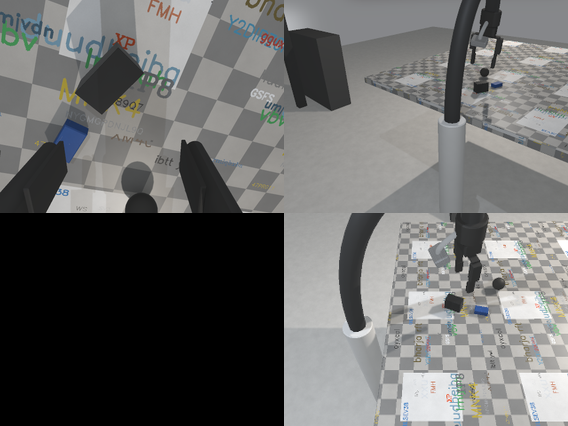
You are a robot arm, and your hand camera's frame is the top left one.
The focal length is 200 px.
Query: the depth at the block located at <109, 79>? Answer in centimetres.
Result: Approximately 16.8 centimetres.
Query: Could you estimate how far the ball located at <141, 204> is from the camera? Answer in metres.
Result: Approximately 0.248 metres.
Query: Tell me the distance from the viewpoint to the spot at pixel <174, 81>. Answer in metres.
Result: Approximately 0.220 metres.
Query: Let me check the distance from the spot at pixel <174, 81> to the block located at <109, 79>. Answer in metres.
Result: Approximately 0.082 metres.
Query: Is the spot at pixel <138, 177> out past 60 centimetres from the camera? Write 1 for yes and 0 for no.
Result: 0
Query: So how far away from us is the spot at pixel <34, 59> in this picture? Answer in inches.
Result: Approximately 7.5 inches.
